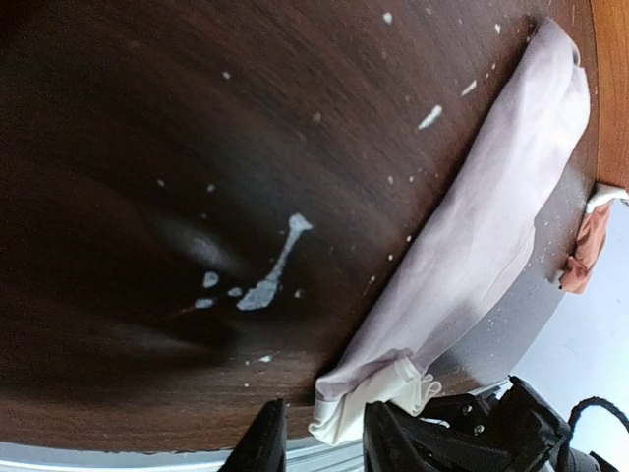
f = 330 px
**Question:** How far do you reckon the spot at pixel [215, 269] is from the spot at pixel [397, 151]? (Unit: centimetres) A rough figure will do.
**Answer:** About 6 centimetres.

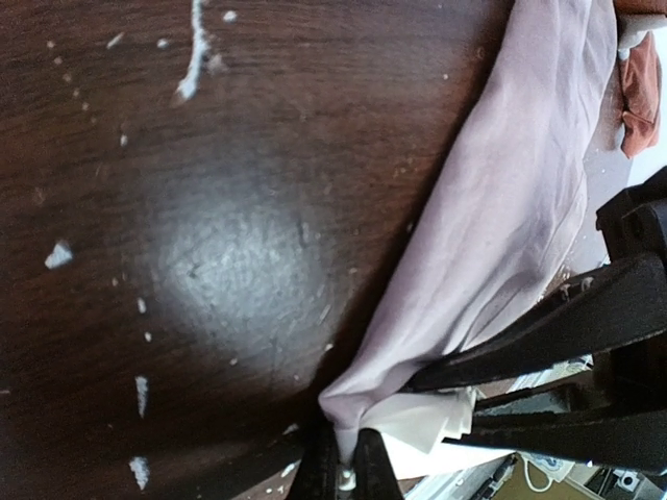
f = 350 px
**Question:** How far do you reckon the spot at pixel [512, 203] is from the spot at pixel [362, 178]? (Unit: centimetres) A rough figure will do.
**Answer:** About 6 centimetres.

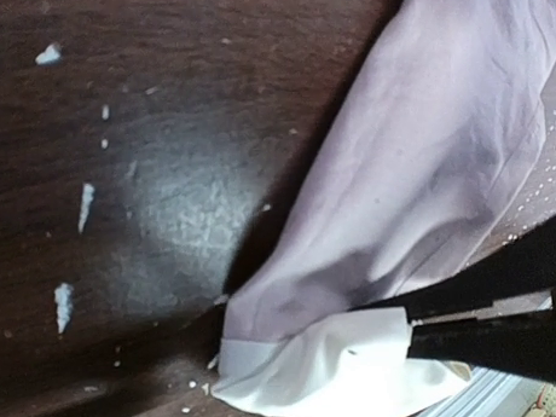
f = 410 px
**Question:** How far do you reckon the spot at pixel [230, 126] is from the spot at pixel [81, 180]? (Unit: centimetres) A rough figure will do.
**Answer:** About 3 centimetres.

